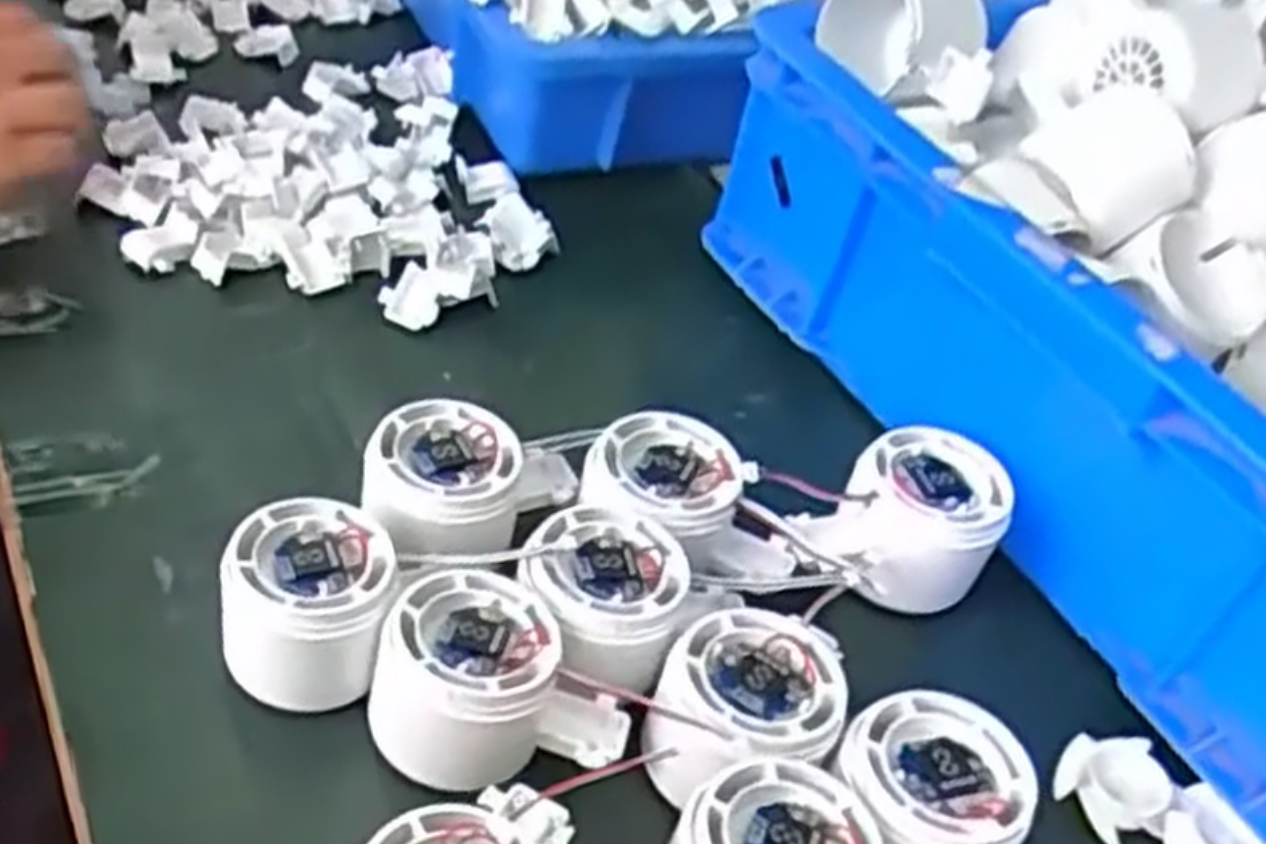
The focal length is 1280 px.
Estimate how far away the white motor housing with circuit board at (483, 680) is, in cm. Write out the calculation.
Edges: (367, 722), (632, 722)
Actual span ≈ 8.8 cm
Span in the image = 632 - 367 = 265 px
Distance = focal length × actual span / span in the image = 1280 × 8.8 / 265 = 42.5 cm
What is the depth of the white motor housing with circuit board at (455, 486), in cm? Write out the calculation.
Edges: (361, 477), (576, 477)
Actual span ≈ 8.2 cm
Span in the image = 576 - 361 = 215 px
Distance = focal length × actual span / span in the image = 1280 × 8.2 / 215 = 48.8 cm
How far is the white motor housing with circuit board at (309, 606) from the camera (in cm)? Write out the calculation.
Edges: (308, 496), (308, 714)
Actual span ≈ 7.5 cm
Span in the image = 714 - 496 = 218 px
Distance = focal length × actual span / span in the image = 1280 × 7.5 / 218 = 44.0 cm
